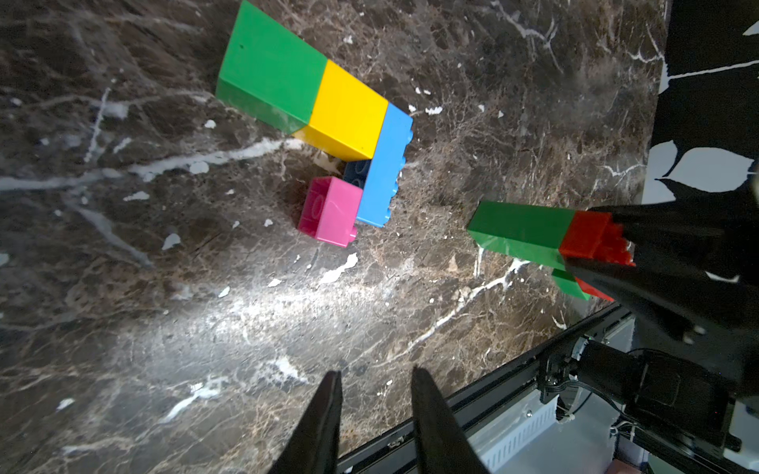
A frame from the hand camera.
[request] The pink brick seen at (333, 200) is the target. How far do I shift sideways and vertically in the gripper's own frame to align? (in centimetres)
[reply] Left 2.0 centimeters / up 3.9 centimeters.
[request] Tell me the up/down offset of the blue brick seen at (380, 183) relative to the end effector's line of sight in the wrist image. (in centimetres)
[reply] Up 4.2 centimeters.
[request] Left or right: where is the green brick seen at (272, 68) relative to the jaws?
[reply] Left.
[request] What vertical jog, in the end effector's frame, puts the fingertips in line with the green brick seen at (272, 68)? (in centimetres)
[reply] Up 9.5 centimeters.
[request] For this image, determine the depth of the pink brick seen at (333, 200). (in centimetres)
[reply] 13.8 centimeters.
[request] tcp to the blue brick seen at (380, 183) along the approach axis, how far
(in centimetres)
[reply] 8.4 centimeters.
